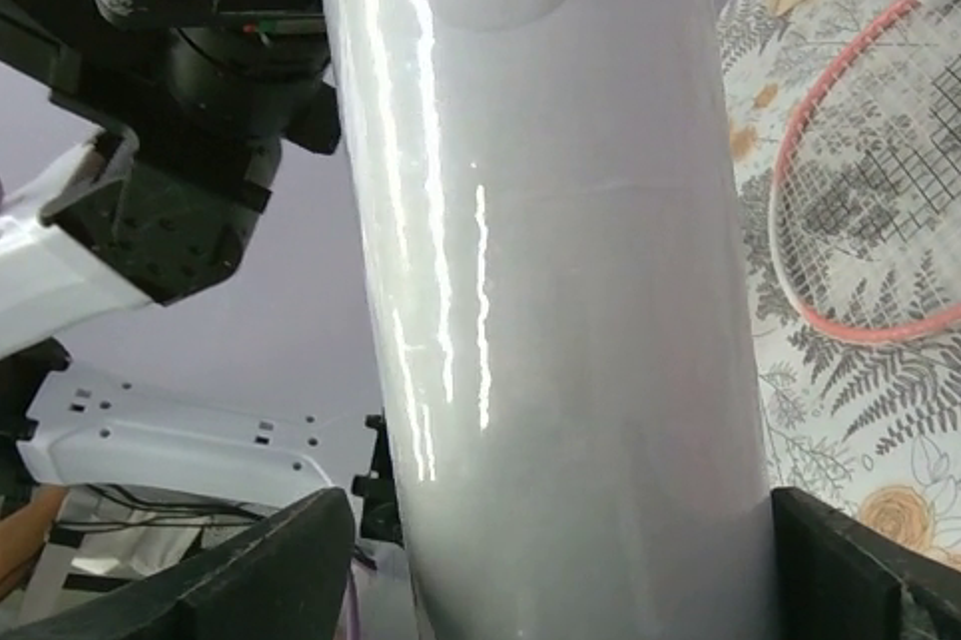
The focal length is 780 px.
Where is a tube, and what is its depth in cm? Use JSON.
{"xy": [529, 80], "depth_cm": 10.4}
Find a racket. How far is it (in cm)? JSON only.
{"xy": [956, 150], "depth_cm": 38.9}
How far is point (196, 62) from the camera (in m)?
0.249
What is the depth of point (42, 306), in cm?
34.0
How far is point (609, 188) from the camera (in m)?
0.106
